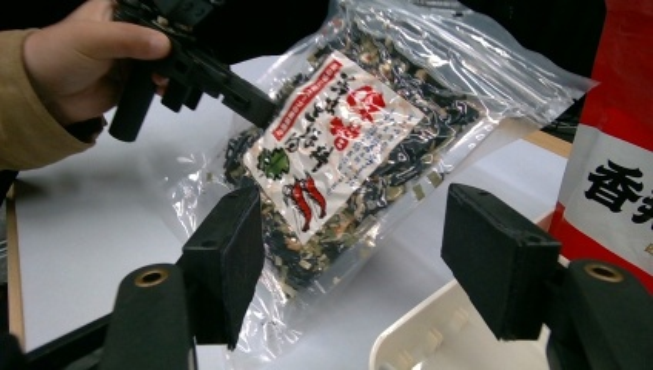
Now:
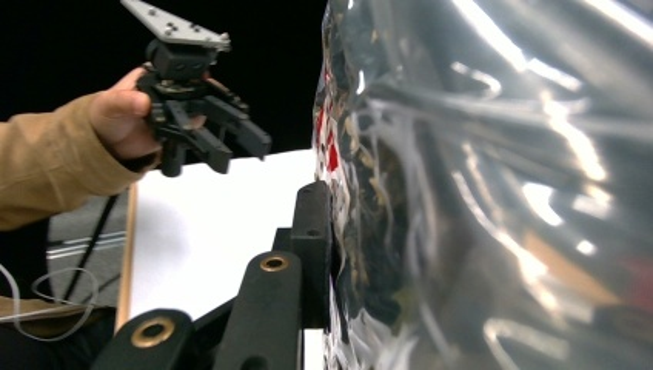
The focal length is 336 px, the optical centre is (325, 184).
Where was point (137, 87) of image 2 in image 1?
moved
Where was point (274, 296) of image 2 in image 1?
on the gripper
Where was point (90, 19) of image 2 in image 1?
out of view
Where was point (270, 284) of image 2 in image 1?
on the gripper
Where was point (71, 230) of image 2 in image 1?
out of view
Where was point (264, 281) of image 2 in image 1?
on the gripper
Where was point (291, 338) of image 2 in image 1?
on the gripper
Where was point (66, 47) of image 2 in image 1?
out of view
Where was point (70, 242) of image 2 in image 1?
out of view
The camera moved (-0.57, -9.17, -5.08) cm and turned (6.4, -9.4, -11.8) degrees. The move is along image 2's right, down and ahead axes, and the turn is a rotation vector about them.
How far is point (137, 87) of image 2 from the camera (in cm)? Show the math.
Same point in image 1: it moved, so can't triangulate
Depth by eye ≈ 31.1 cm
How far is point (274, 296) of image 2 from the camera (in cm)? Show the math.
Same point in image 1: it moves with the camera, so can't triangulate
Depth by eye ≈ 6.2 cm
